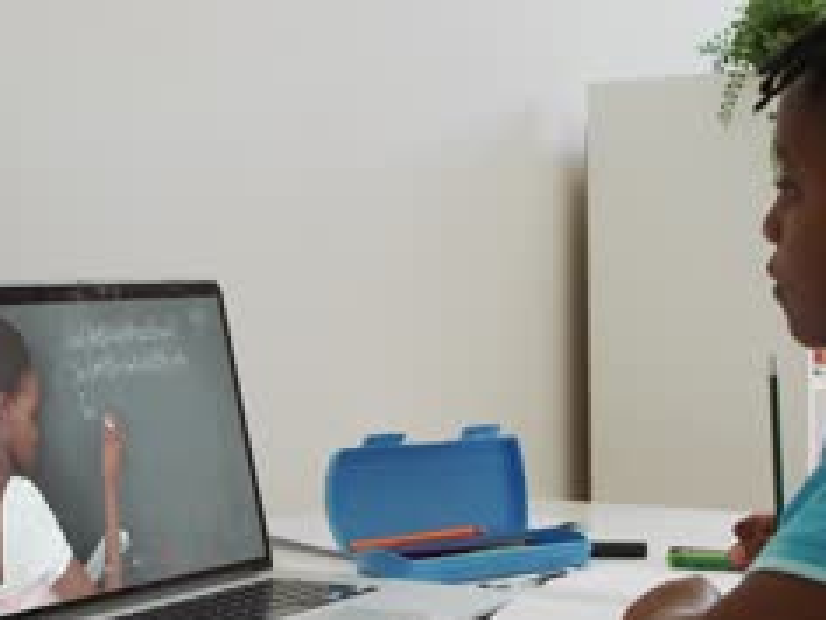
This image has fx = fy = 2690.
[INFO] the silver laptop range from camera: 5 ft
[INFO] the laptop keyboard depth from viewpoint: 5 ft
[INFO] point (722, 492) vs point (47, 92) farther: Point (722, 492)
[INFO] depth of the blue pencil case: 6 ft
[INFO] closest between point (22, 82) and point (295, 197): Point (22, 82)
